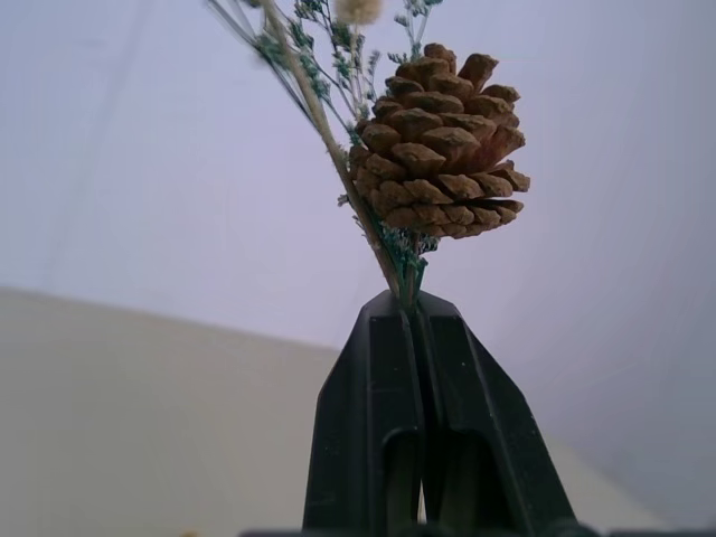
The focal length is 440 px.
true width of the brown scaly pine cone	3.2 cm.
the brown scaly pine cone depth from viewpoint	8.8 cm.
